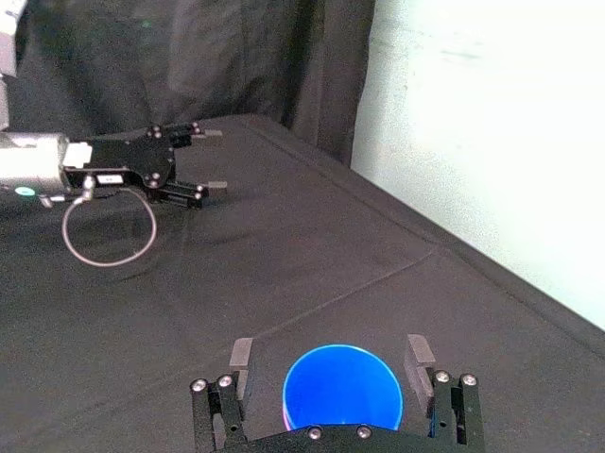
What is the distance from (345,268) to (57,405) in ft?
0.943

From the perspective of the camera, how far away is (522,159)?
63.5cm

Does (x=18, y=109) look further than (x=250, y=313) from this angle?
Yes

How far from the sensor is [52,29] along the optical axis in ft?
2.024

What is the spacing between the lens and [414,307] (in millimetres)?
373

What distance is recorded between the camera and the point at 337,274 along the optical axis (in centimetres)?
41.2

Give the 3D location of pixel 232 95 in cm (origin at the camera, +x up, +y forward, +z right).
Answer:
(29.4, 79.6, -15.9)

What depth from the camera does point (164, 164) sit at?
0.358m

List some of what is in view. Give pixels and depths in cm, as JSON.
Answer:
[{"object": "blue cup", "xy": [343, 387], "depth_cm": 24.0}]

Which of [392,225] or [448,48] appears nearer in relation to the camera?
[392,225]

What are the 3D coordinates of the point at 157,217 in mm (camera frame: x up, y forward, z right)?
(20, 493, -198)

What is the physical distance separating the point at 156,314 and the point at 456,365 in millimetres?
278

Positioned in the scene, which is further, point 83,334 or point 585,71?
point 585,71

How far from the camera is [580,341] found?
13.49 inches

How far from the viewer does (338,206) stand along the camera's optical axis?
0.528 meters

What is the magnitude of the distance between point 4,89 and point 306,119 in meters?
0.662

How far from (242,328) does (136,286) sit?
130 mm

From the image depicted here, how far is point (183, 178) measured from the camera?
58.3 centimetres
